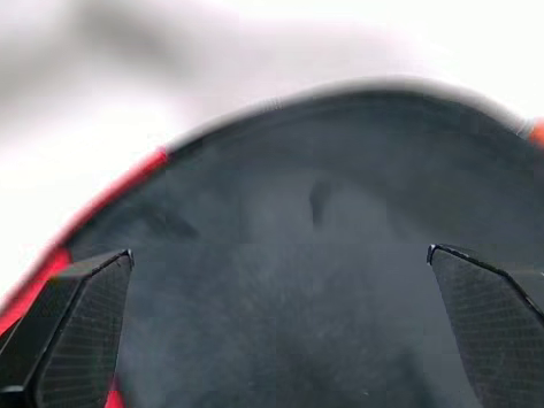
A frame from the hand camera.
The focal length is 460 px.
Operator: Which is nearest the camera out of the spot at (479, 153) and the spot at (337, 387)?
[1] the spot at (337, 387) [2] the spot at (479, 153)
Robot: 1
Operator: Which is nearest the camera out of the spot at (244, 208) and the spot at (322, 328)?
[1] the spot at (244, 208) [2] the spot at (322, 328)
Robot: 2
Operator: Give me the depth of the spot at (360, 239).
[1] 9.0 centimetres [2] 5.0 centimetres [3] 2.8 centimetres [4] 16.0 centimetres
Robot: 4
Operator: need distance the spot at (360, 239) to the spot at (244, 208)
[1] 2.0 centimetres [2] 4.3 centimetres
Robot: 2
